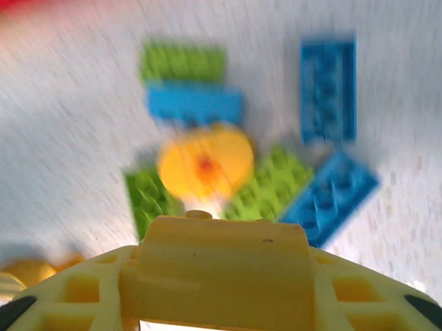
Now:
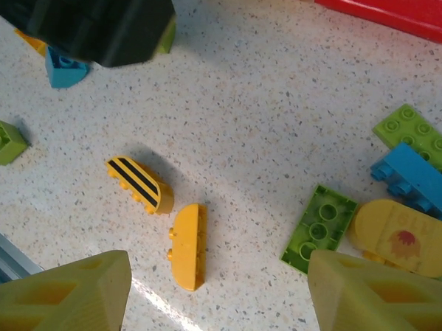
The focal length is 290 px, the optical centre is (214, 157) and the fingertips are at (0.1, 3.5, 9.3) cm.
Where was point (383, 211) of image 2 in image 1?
[176, 159]
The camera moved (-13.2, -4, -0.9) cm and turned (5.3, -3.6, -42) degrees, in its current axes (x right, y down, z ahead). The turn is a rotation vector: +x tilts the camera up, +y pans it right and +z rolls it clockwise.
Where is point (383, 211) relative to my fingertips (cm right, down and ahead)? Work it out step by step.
In image 1: (176, 159)
Lens distortion: small
Without the rotation = (176, 159) rotated by (-5.3, 3.6, 42) degrees = (192, 164)
Parallax in x = 192 - 383 = -191 px
Pixels from centre = 192 - 214 = -22 px
Depth = (focal length * move right - pixels from centre * move ahead) / parallax = (290 * (-13.2) - (-22) * (-0.9)) / (-191) = (-3828 - 19.8) / (-191) = -3847.8 / (-191) = 20.1 cm
Right of the camera = (x - centre x) * depth / focal length = (383 - 214) * 20.1 / 290 = 11.7 cm
Down from the camera = (y - centre y) * depth / focal length = (211 - 157) * 20.1 / 290 = 3.7 cm
From the fingertips = (right, down, depth) - fingertips = (11.7, 3.7, 20.1) - (0.1, 3.5, 9.3) = (11.6, 0.2, 10.8) cm
Between the fingers? no
